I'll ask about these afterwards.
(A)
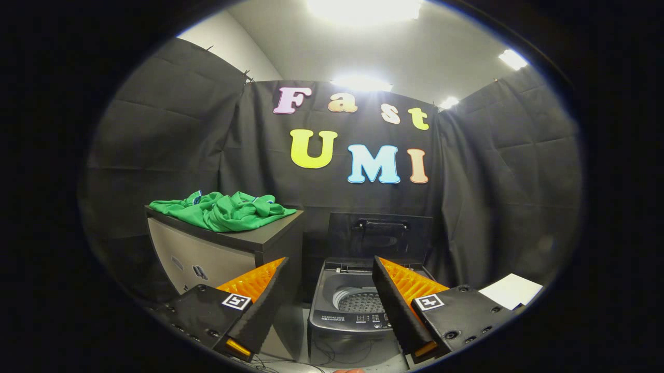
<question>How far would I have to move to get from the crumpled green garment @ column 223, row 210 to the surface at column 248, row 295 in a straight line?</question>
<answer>Around 236 mm</answer>
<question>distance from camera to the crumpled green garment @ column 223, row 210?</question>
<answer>Around 251 mm</answer>
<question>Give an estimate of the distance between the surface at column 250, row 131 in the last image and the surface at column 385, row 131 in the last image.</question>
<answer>Around 969 mm</answer>
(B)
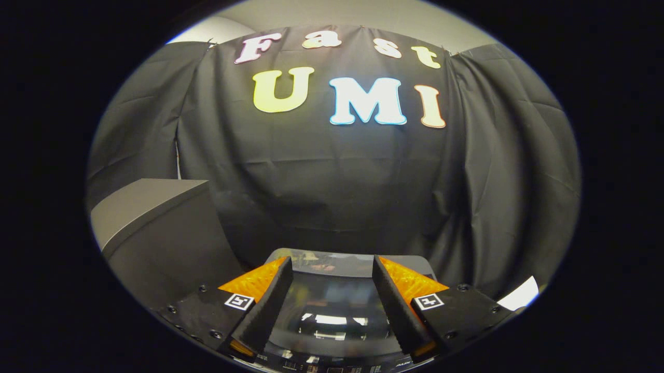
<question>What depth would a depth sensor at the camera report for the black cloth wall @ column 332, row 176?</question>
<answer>Around 606 mm</answer>
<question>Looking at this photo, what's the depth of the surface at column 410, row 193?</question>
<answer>Around 635 mm</answer>
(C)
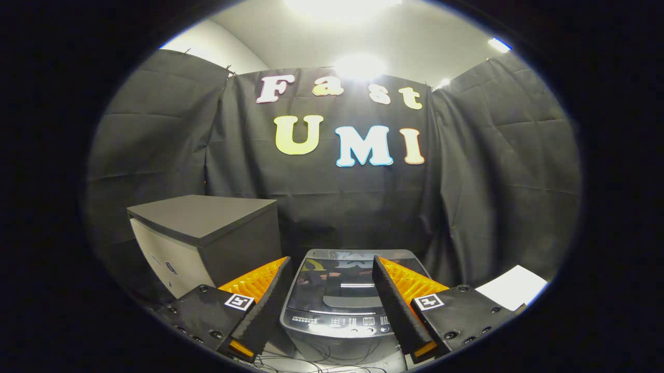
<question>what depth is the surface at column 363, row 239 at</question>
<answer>Around 661 mm</answer>
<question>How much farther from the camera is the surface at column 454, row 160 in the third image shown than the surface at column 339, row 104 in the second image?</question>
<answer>124 mm</answer>
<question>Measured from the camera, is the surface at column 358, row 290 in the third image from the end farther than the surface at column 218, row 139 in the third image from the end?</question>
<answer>No</answer>
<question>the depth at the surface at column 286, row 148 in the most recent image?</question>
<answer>Around 653 mm</answer>
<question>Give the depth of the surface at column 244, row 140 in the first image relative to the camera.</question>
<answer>Around 938 mm</answer>
